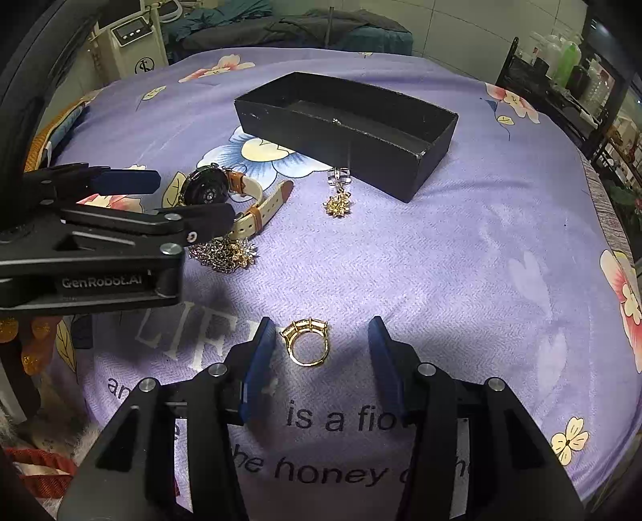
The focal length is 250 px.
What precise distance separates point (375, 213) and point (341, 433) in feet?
0.449

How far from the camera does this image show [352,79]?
0.887 ft

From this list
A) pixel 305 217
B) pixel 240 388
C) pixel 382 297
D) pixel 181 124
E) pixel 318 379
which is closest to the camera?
pixel 240 388

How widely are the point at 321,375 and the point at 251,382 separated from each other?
47 mm

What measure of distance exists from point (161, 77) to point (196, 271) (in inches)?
23.73

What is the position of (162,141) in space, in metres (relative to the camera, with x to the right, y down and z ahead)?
(-0.204, -0.152, 0.244)

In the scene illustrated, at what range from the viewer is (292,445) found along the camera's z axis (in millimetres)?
91

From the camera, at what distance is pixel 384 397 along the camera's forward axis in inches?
4.02

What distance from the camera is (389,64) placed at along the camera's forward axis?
0.319 meters

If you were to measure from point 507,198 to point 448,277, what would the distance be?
11.0cm

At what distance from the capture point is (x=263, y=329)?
0.351 feet

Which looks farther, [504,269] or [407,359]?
[504,269]

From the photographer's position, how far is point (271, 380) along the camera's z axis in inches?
4.33

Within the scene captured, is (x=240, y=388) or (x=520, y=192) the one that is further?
(x=520, y=192)

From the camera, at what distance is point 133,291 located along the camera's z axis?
6.7cm

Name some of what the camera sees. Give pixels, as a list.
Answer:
- gold ring (307, 343)

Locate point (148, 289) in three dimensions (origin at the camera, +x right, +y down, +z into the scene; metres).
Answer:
(-0.060, 0.010, 0.071)

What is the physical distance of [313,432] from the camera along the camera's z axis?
0.095 metres
